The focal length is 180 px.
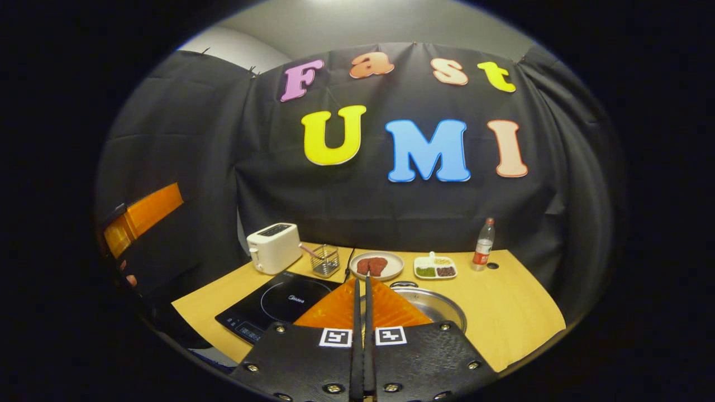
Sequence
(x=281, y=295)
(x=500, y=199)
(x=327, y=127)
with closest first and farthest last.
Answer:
(x=281, y=295)
(x=500, y=199)
(x=327, y=127)

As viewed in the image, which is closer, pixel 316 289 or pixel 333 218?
pixel 316 289

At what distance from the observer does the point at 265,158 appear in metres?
0.85

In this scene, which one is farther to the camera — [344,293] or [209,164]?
[209,164]

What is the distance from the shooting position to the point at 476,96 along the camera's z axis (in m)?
0.55

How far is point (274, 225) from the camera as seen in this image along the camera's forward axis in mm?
732

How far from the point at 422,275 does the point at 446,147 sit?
0.58m

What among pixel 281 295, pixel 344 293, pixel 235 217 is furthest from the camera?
pixel 235 217

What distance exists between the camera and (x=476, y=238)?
0.67 m

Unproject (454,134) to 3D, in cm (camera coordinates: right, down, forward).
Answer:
(40.7, -34.2, 62.9)

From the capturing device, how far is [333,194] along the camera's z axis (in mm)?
828

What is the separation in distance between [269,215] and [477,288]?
1.03 meters

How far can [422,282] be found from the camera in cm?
54.1

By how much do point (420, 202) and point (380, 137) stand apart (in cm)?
35.9

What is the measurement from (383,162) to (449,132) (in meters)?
0.33

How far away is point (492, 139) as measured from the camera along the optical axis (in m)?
0.58

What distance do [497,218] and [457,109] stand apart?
0.58 m

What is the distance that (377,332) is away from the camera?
0.06 m

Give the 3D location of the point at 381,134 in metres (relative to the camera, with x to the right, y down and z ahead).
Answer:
(0.100, -0.348, 0.716)

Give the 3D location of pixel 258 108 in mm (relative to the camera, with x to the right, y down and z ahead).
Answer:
(-585, -648, 787)

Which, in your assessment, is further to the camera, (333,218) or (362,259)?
(333,218)

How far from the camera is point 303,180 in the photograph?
2.806ft

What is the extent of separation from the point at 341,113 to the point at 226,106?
0.80 meters
